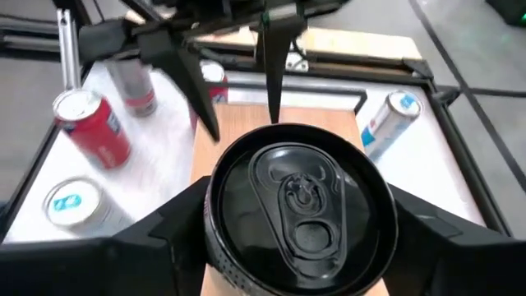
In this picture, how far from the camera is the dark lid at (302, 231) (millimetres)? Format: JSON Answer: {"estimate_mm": 81}
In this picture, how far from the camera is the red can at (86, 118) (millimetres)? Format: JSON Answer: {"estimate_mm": 325}
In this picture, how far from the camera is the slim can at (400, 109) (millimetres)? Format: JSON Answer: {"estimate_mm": 379}
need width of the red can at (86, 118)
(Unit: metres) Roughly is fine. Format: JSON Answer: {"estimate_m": 0.06}
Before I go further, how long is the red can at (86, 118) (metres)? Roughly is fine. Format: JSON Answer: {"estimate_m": 0.12}
